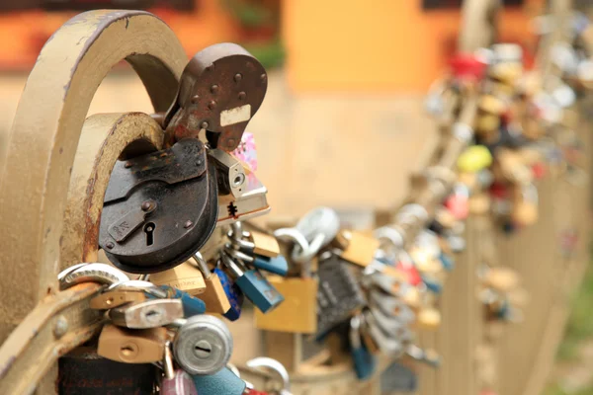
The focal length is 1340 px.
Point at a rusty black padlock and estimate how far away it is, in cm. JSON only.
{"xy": [159, 208], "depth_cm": 95.4}
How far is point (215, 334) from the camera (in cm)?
90.0
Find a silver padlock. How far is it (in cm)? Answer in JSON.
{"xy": [147, 313], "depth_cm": 86.6}
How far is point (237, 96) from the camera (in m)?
1.01
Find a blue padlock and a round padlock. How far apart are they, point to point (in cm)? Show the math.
Blue padlock: at (361, 352), depth ≈ 143.3 cm
Round padlock: at (203, 345), depth ≈ 90.1 cm
Gap across the image ≈ 14.8 cm
Depth gap = 143.3 - 90.1 = 53.2 cm
Total distance = √(gap across the image² + depth gap²) = √(14.8² + 53.2²) = 55.2 cm
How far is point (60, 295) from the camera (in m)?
0.84
